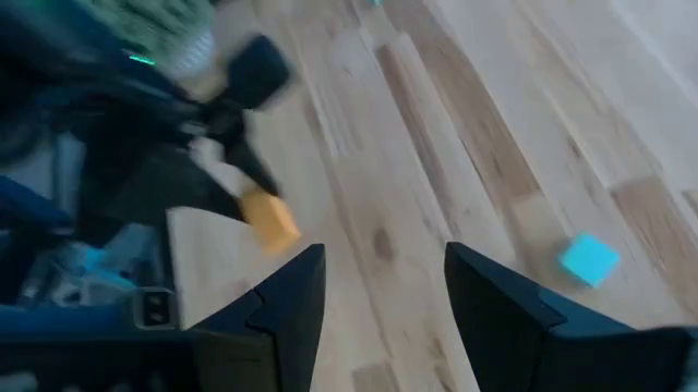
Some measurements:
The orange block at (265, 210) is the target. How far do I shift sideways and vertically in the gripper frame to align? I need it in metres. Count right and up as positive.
[-0.083, -0.053]
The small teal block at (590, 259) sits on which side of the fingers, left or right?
right
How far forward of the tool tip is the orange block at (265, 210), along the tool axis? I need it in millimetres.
165
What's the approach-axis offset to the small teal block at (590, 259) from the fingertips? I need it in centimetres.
13.3
